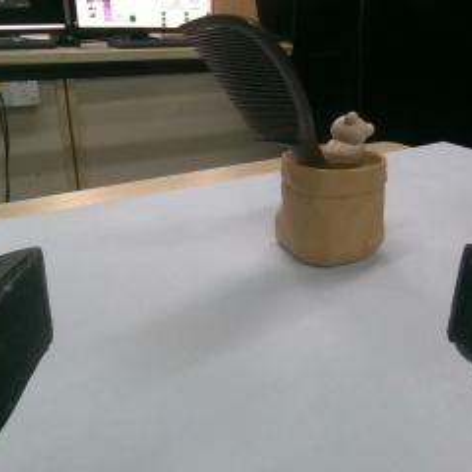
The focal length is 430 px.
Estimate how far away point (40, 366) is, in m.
0.231
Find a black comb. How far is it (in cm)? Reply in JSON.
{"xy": [244, 58], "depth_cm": 23.1}
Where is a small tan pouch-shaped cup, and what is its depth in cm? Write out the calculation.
Pixel: (329, 215)
Edge pixels: (280, 208), (382, 208)
Size in pixels = 382 - 280 = 102 px
Real size ~ 7.5 cm
Distance = focal length * real size / size in pixels = 430 * 7.5 / 102 = 31.6 cm
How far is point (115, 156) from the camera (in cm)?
156.6
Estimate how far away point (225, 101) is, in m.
1.669
